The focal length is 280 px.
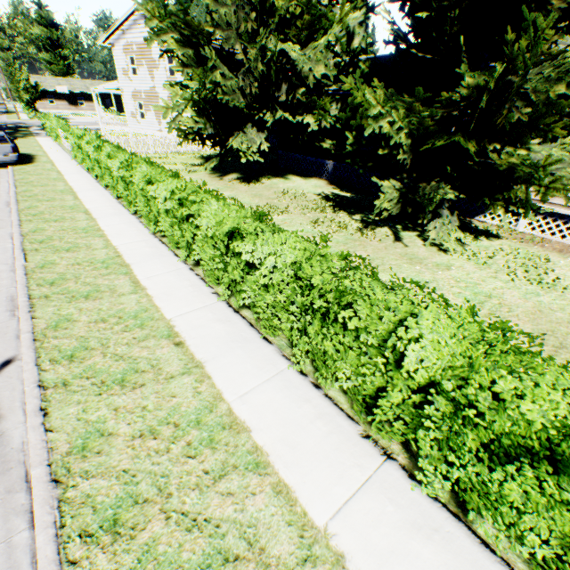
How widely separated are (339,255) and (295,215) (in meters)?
7.48

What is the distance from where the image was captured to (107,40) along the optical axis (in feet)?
86.8

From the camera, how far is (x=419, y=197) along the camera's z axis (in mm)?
8273

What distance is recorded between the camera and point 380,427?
3.34 metres

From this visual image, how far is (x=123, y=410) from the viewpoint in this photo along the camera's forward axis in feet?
12.2

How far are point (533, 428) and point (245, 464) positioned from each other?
108 inches

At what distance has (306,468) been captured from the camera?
3.24m

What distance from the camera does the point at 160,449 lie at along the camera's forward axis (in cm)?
333

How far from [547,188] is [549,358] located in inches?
241

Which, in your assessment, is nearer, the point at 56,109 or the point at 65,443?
the point at 65,443

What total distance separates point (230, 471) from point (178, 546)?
0.74 metres

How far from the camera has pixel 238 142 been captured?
44.0ft

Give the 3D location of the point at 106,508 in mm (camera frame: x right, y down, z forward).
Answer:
(-1763, 2212, 2814)

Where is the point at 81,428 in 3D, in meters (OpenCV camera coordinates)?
(-2.49, 1.76, 3.48)

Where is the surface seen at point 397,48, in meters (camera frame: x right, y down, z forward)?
(3.45, -7.23, 8.72)

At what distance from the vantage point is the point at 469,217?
481 inches

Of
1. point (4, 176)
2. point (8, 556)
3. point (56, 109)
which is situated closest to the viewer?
point (8, 556)

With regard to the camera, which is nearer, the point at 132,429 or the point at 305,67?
the point at 132,429

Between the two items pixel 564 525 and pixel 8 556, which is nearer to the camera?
pixel 564 525

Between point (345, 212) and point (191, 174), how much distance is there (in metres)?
10.1

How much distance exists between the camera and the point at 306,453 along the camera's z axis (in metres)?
3.37

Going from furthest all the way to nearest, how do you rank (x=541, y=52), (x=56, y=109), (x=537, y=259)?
(x=56, y=109) → (x=537, y=259) → (x=541, y=52)

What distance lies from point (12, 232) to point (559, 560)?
1284 cm
